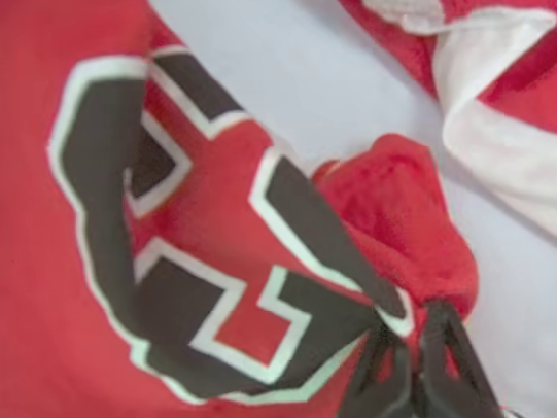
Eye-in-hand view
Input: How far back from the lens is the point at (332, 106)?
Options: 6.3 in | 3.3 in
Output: 6.3 in
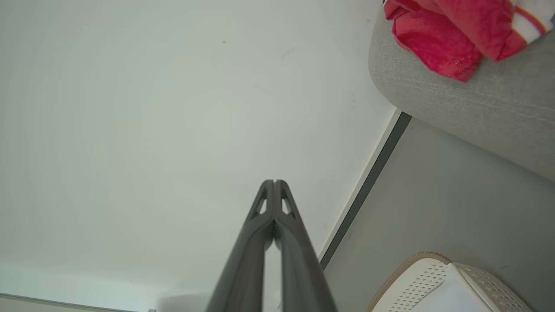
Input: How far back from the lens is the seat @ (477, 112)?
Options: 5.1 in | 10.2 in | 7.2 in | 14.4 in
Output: 7.2 in
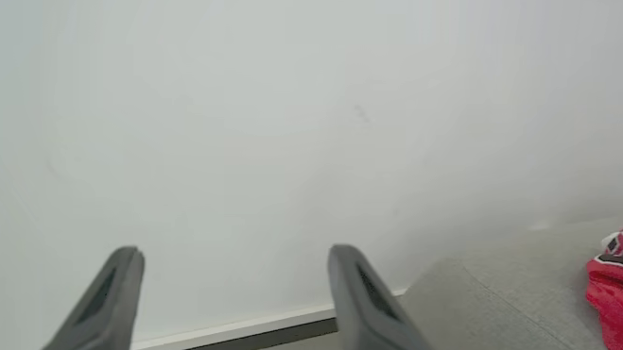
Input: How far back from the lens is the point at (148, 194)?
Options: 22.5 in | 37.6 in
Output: 22.5 in
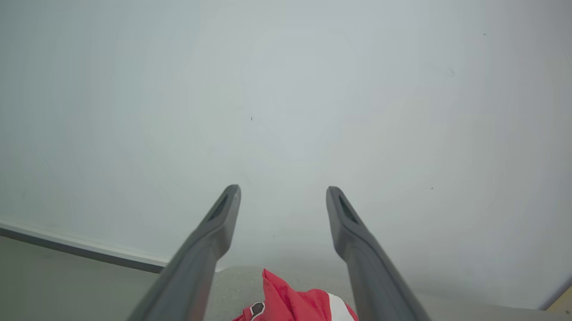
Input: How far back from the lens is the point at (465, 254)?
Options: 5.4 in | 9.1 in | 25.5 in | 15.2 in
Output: 25.5 in
